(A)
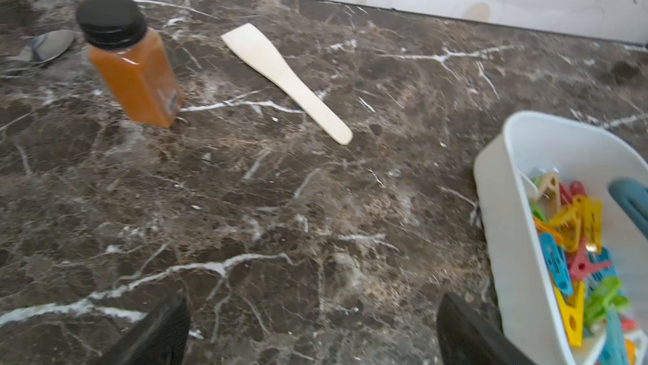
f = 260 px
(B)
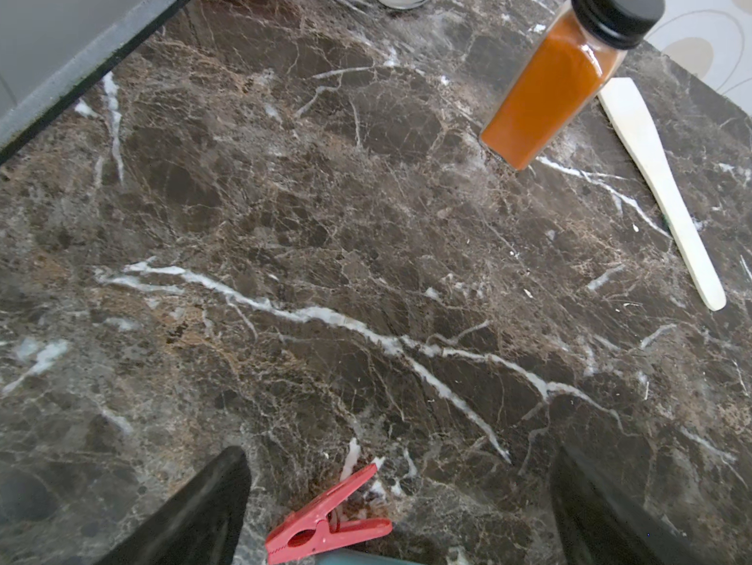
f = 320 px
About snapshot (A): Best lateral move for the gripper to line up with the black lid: left.
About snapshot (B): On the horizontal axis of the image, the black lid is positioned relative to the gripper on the right.
